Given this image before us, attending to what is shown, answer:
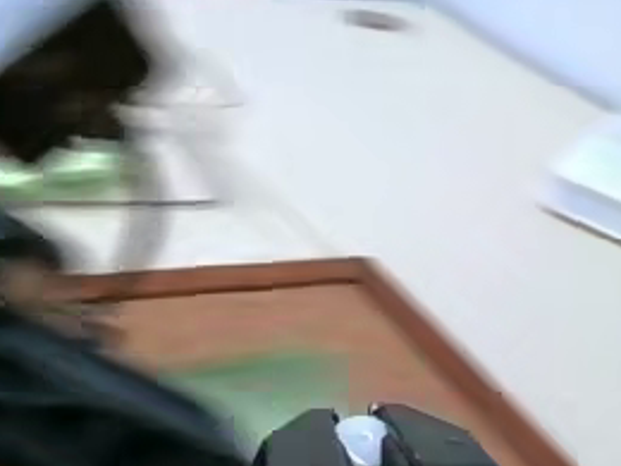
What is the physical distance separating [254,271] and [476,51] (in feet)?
1.725

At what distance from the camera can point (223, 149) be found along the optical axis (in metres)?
0.556

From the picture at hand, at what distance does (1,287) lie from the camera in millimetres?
163

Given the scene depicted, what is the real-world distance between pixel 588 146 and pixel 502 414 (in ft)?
1.001

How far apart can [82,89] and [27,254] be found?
3.6cm

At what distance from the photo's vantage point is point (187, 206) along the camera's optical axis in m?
0.483

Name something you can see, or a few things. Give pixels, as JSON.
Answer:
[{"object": "white pushpin", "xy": [357, 443]}]

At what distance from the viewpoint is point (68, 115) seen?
18.7 cm

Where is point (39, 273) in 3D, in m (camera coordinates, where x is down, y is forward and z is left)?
(0.008, 0.173, 0.051)

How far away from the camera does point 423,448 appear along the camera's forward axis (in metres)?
0.084

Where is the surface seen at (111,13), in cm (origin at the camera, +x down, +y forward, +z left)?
(-3.9, 17.4, 3.6)

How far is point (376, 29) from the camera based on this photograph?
0.865 m

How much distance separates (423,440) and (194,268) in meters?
0.325

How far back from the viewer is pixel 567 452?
0.367 meters

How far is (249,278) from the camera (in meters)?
0.407
